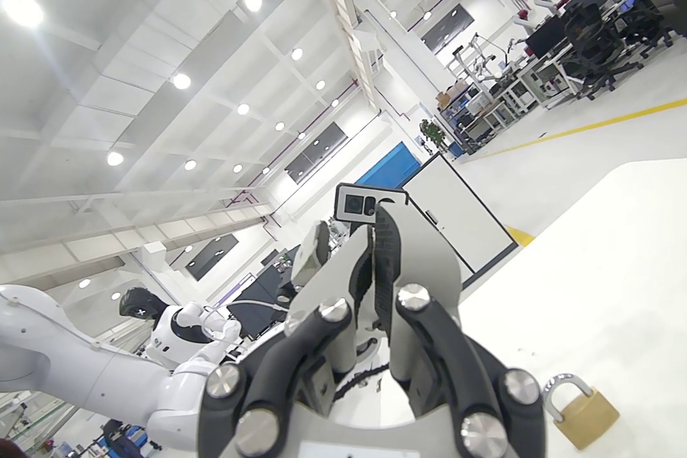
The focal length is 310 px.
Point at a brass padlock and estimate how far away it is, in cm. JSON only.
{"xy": [587, 417], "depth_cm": 23.4}
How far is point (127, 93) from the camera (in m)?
3.66
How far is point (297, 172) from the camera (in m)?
7.13
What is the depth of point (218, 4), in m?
3.40
